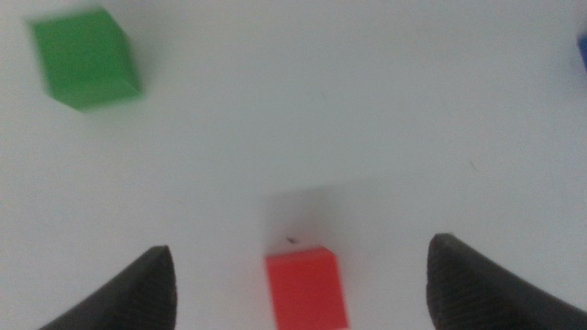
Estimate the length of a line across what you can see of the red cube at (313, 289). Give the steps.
Actual size ≈ 4.4 cm
Opposite edges: (271, 296), (341, 285)
Size in the image = √((341 − 271)² + (296 − 285)²) = 71 px
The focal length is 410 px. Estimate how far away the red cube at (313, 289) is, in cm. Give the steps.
Depth = focal length × actual size ÷ size in the image = 410 × 4.4 ÷ 71 = 25.4 cm
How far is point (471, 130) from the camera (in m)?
0.348
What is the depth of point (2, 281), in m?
0.308
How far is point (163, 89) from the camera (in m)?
0.331
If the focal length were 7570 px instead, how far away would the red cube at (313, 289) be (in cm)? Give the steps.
Depth = focal length × actual size ÷ size in the image = 7570 × 4.4 ÷ 71 = 469.1 cm
